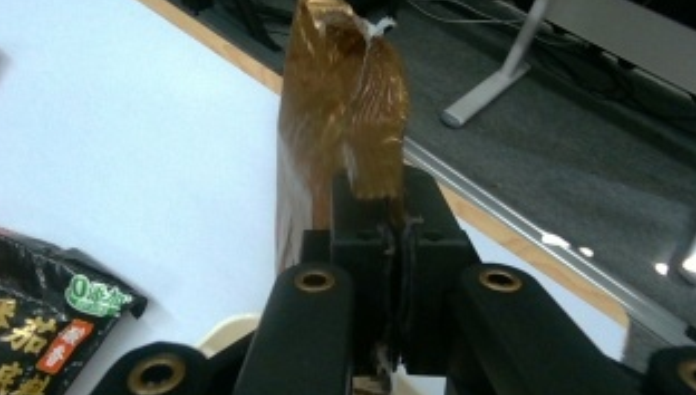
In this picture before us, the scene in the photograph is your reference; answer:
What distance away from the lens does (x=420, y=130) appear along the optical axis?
1.466 meters

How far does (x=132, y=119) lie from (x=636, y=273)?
1.292 meters

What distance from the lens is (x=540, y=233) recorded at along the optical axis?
129.2 cm

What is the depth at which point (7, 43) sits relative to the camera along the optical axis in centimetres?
45.1

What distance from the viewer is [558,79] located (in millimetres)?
1774

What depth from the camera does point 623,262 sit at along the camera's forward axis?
50.83 inches

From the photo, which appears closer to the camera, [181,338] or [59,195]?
[181,338]

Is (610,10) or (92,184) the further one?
(610,10)

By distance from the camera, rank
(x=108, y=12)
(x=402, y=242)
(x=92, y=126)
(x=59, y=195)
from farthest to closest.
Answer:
1. (x=108, y=12)
2. (x=92, y=126)
3. (x=59, y=195)
4. (x=402, y=242)

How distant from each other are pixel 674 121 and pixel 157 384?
2.064 meters

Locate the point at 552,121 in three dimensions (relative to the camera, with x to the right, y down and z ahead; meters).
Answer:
(0.668, -0.250, 1.608)

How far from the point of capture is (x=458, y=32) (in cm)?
186.5

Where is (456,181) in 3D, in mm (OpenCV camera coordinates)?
(298, -44, 1356)

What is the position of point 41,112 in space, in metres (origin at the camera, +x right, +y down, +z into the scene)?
(-0.264, -0.073, 0.403)

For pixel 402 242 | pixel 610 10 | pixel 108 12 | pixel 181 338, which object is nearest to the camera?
pixel 402 242

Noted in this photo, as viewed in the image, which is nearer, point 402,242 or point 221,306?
point 402,242

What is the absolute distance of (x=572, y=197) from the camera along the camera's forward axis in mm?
1402

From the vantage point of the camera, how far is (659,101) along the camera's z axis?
70.54 inches

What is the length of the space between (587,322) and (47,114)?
1.524 feet

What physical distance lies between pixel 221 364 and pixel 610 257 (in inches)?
56.02

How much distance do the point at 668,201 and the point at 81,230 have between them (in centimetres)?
160.4

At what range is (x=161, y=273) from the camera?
0.330 m

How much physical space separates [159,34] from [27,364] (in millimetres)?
358
